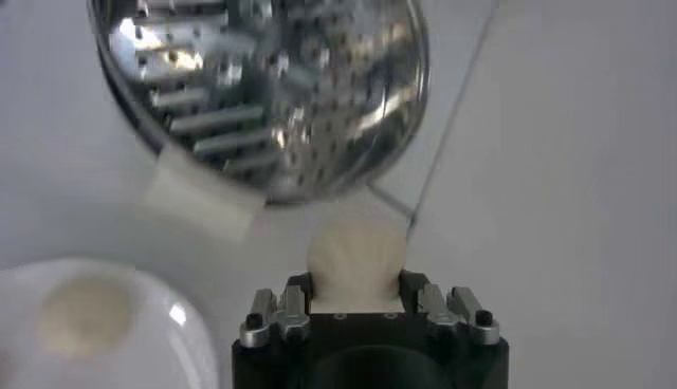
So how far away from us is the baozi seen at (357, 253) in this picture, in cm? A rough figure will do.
23 cm.

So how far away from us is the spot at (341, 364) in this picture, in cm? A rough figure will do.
13 cm.

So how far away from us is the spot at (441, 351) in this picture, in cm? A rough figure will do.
14 cm.

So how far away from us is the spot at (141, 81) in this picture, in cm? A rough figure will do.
29 cm.

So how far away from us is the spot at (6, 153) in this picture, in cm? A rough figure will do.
36 cm.

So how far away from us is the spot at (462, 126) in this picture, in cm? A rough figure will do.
67 cm.

